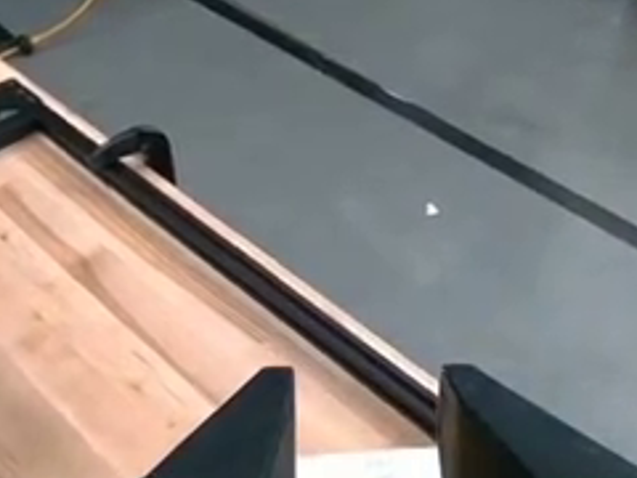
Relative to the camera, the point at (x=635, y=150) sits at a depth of 2.55 m.
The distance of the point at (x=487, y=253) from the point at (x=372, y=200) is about 0.34 m.
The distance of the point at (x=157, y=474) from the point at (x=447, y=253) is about 2.14 m.
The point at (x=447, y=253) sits 2.19 m from the camera.
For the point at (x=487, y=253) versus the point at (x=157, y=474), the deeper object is the point at (x=487, y=253).
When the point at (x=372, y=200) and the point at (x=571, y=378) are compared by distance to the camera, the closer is the point at (x=571, y=378).
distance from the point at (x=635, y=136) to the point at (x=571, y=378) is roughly 1.00 m
